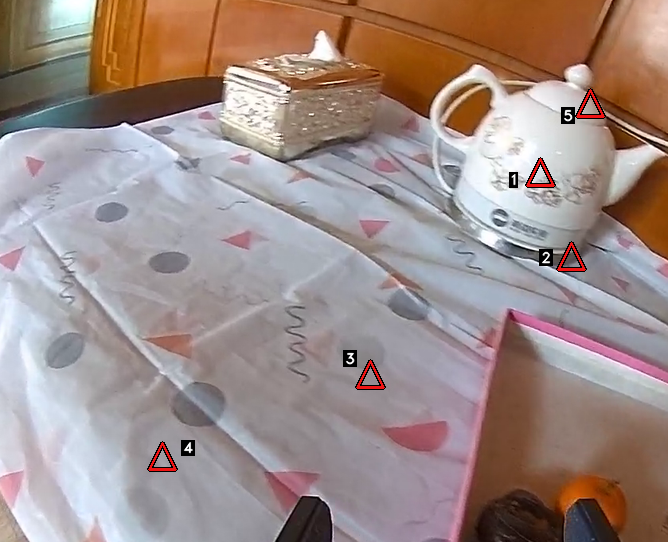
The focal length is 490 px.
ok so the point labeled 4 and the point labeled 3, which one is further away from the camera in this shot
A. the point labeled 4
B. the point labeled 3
B
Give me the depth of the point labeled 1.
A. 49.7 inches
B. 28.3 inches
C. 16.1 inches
C
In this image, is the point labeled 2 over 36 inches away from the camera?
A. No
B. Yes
A
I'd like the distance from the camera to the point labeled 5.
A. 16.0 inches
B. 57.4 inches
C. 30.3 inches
A
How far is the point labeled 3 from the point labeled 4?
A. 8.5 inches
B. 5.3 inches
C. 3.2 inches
B
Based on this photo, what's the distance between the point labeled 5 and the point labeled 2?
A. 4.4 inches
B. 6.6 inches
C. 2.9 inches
B
